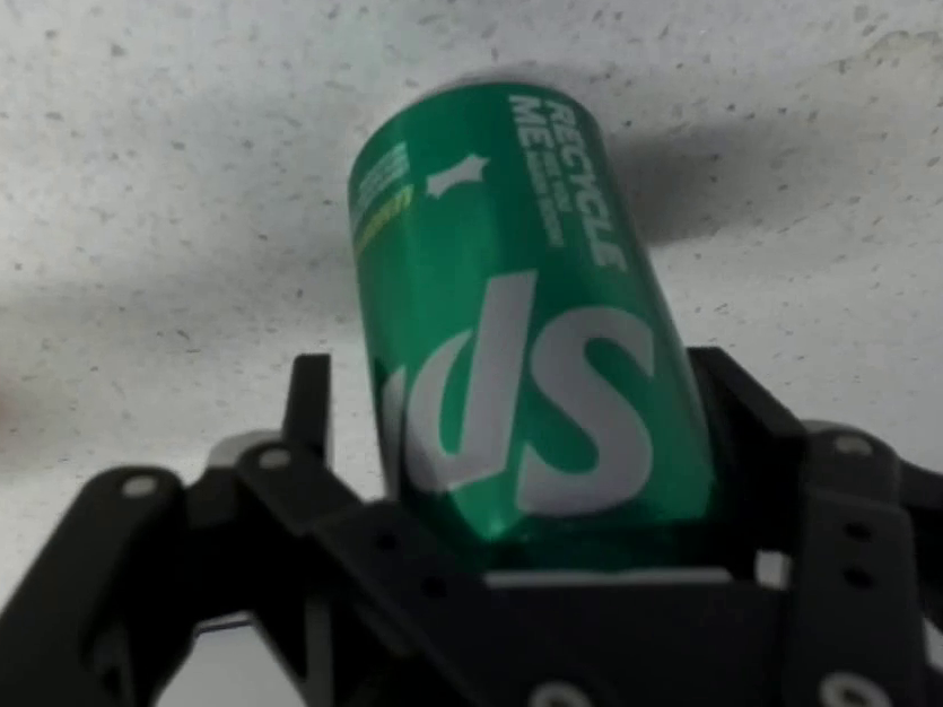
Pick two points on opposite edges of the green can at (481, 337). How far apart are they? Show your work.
Real size ~ 5.3 cm
Edge pixels: (368, 354), (669, 311)
Apparent size = sqrt((669 - 368)**2 + (354 - 311)**2) = 304 px
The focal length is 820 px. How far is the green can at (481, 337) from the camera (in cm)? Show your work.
Distance from the camera = focal length * real size / apparent size = 820 * 5.3 / 304 = 14.3 cm
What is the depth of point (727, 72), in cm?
17.5
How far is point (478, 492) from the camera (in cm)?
12.2
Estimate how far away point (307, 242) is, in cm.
20.3
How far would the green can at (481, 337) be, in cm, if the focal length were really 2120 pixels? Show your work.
Distance from the camera = focal length * real size / apparent size = 2120 * 5.3 / 304 = 37.0 cm
